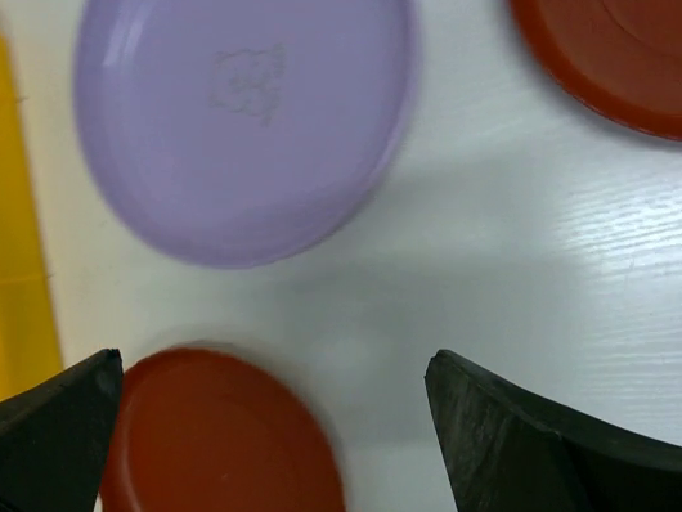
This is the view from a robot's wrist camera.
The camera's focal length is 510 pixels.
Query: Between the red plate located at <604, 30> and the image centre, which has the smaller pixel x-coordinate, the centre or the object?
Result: the centre
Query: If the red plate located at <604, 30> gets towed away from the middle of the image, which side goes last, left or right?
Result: left
